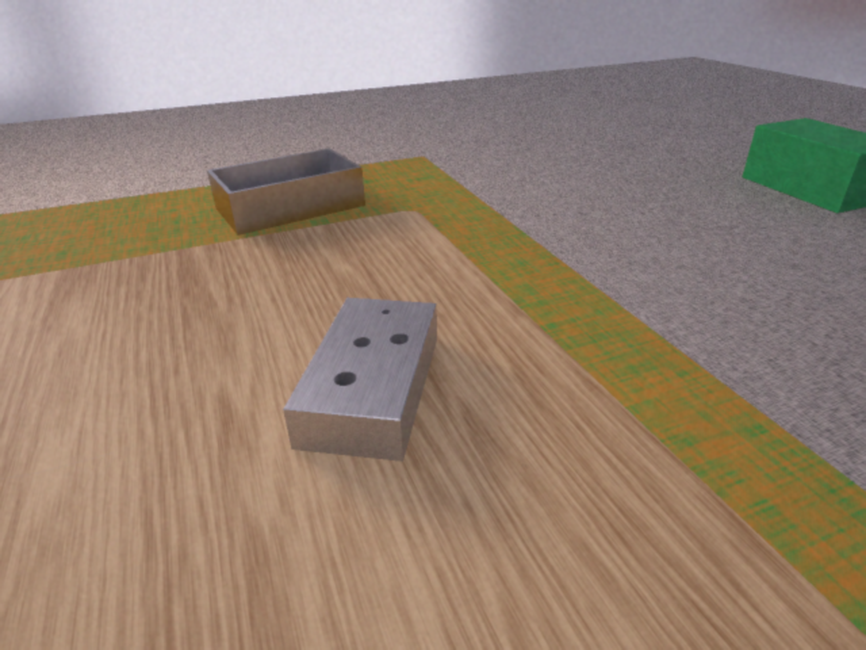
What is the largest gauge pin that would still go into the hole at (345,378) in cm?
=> ~1.1 cm
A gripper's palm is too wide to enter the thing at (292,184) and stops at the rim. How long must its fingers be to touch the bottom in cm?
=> ~3.3 cm
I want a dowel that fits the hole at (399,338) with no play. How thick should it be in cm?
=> ~1.0 cm
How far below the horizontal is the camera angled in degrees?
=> ~33°
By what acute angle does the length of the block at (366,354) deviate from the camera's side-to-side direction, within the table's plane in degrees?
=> ~81°
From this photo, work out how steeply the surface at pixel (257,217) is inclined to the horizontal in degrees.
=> ~90°
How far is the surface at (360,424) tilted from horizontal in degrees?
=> ~90°
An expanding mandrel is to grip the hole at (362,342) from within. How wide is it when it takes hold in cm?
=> ~0.9 cm
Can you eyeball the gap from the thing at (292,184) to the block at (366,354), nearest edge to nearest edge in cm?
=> ~18.8 cm
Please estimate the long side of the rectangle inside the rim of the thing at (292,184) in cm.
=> ~11.2 cm
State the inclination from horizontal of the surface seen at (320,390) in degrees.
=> ~0°
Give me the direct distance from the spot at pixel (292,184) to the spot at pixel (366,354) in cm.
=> ~25.2 cm
